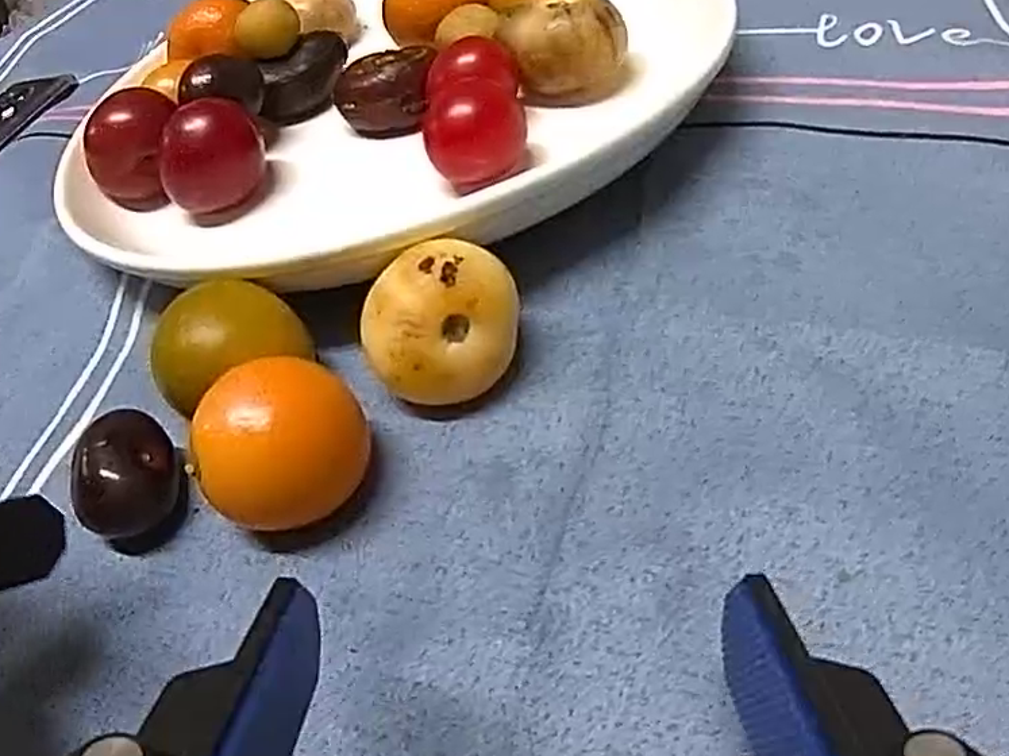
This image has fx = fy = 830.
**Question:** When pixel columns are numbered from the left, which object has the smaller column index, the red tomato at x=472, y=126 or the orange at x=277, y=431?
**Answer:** The orange.

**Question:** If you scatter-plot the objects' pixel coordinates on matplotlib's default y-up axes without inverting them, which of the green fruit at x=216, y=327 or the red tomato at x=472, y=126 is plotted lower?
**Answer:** The red tomato.

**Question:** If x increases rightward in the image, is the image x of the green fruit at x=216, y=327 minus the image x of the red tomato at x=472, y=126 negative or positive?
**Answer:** Negative.

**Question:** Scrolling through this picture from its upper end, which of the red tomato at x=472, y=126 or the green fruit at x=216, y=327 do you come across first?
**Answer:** The red tomato.

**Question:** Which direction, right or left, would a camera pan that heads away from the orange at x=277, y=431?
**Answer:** Right.

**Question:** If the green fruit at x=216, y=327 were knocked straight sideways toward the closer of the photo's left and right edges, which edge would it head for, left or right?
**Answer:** Left.

